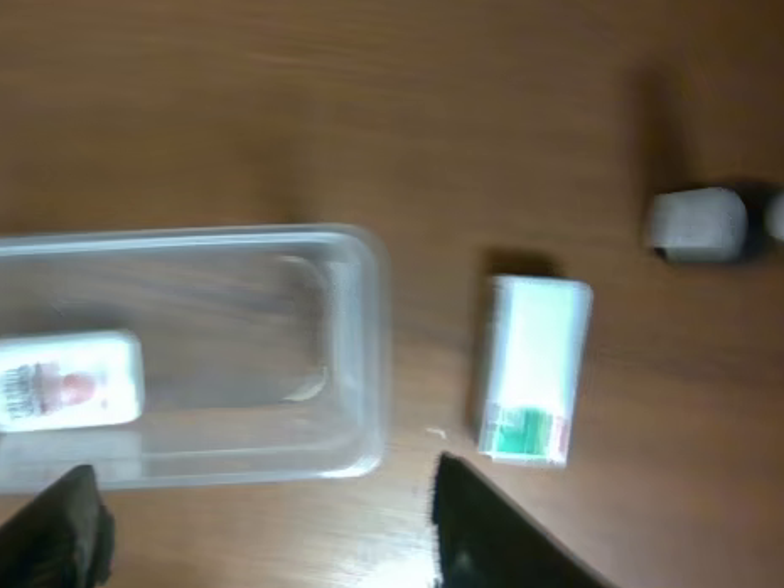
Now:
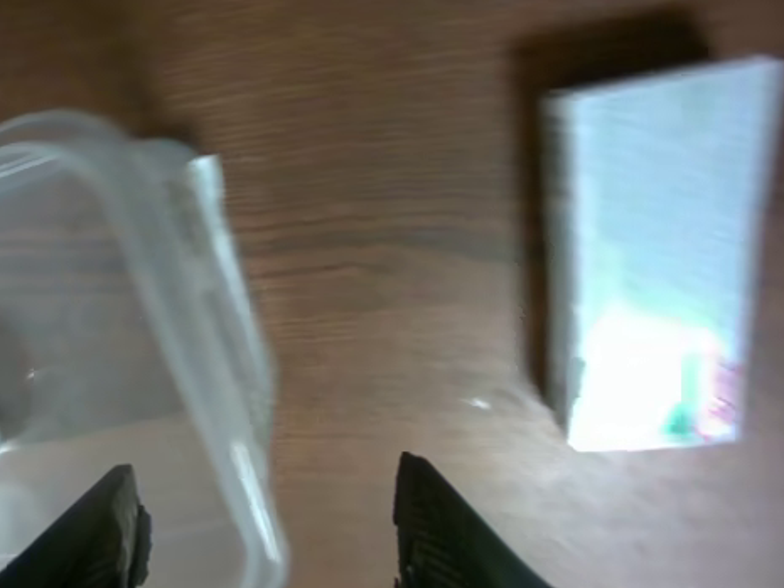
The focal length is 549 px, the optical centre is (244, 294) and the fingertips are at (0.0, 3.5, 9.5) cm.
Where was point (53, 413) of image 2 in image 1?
[180, 390]
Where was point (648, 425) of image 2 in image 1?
[527, 449]
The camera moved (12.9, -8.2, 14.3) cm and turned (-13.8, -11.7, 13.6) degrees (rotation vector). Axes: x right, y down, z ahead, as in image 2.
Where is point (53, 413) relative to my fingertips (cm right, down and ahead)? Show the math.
Same point in image 1: (180, 390)
Lens distortion: small
Without the rotation = (180, 390) rotated by (13.8, 11.7, -13.6) degrees = (301, 256)
Disparity in x = 301 − 53 = 248 px
Pixels from centre = 301 − 244 = 57 px
Depth = (focal length × move right − pixels from centre × move ahead) ÷ disparity = (549 × 12.9 − 57 × 14.3) ÷ 248 = (7082.1 − 815.1) ÷ 248 = 6267 ÷ 248 = 25.3 cm
Right of the camera = (x − centre x) × depth ÷ focal length = (53 − 244) × 25.3 ÷ 549 = -8.8 cm
Down from the camera = (y − centre y) × depth ÷ focal length = (413 − 294) × 25.3 ÷ 549 = 5.5 cm
Offset = (right, down, depth) − fingertips = (-8.8, 5.5, 25.3) − (0.0, 3.5, 9.5) = (-8.8, 2.0, 15.8) cm
Between the fingers? no
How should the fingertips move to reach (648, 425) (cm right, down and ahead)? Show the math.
Same point in image 1: (527, 449)
Lens distortion: small
Without the rotation = (527, 449) rotated by (13.8, 11.7, -13.6) degrees = (695, 233)
Disparity in y = 233 − 425 = -192 px
Pixels from centre = 233 − 294 = -61 px
Depth = (focal length × move down − pixels from centre × move ahead) ÷ disparity = (549 × (-8.2) − (-61) × 14.3) ÷ (-192) = (-4501.8 − (-872.3)) ÷ (-192) = -3629.5 ÷ (-192) = 18.9 cm
Right of the camera ≈ 14.1 cm
Down from the camera ≈ 4.6 cm
Offset = (right, down, depth) − fingertips = (14.1, 4.6, 18.9) − (0.0, 3.5, 9.5) = (14.1, 1.1, 9.4) cm
Between the fingers? no
